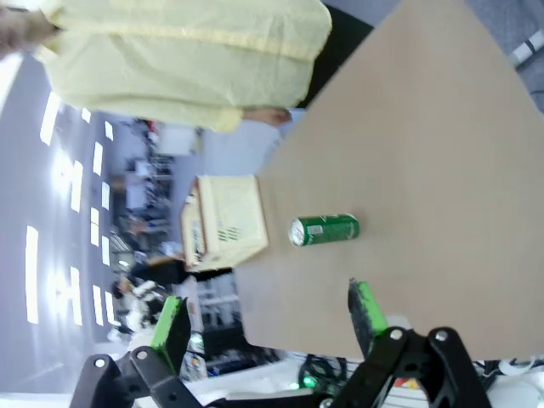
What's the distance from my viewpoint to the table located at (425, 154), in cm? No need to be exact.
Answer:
~43 cm
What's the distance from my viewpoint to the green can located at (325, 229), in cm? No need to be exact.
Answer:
~54 cm
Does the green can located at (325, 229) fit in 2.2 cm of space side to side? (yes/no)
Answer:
no
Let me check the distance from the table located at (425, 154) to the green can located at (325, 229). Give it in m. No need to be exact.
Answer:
~0.22 m
